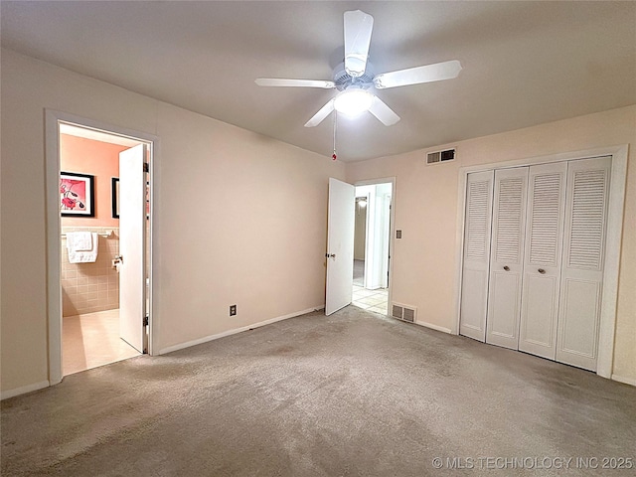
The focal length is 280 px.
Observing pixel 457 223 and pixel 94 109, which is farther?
pixel 457 223

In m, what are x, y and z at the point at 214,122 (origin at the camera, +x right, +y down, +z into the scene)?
(-1.13, -1.26, 3.01)

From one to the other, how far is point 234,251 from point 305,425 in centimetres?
205

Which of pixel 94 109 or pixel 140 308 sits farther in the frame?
pixel 140 308

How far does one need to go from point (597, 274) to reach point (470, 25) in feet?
8.51

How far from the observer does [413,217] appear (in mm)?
3957

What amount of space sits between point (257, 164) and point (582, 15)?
2.96m

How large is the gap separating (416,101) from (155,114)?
7.88 feet

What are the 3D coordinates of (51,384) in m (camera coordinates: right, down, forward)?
(-2.09, 1.14, 2.16)

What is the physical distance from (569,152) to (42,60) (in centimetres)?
456

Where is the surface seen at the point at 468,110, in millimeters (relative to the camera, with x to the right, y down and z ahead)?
(1408, -1194, 2584)

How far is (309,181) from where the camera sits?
4184mm

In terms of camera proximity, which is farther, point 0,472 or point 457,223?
point 457,223

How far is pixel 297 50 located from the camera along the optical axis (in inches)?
70.3

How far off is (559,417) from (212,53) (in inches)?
138

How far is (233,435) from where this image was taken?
1720 mm

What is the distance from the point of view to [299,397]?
2135 mm

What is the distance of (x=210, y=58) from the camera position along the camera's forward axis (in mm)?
1897

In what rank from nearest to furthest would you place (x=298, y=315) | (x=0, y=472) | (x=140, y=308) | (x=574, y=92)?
1. (x=0, y=472)
2. (x=574, y=92)
3. (x=140, y=308)
4. (x=298, y=315)

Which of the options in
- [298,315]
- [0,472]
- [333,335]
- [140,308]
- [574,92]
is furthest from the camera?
[298,315]

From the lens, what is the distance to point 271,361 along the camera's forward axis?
8.86 feet

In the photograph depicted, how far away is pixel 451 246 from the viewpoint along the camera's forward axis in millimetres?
3574

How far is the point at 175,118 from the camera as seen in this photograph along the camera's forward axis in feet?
8.95
